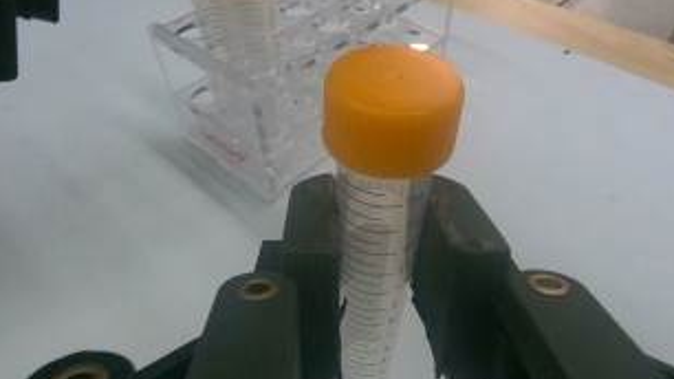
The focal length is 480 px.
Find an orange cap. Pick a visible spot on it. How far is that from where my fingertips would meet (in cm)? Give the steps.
Where the fingertips would meet: at (378, 257), depth: about 11.2 cm
Orange cap: at (388, 111), depth: about 6.0 cm
Forward = object depth - fingertip depth = 6.0 - 11.2 = -5.2 cm
Right of the fingertips: about -0.3 cm
Down from the fingertips: about -2.2 cm
Distance = sqrt(forward^2 + right^2 + down^2) = sqrt((-5.2)^2 + (-0.3)^2 + (-2.2)^2) = 5.7 cm
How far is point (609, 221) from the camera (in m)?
0.244
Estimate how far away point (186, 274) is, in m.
0.228
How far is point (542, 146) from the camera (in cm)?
28.0
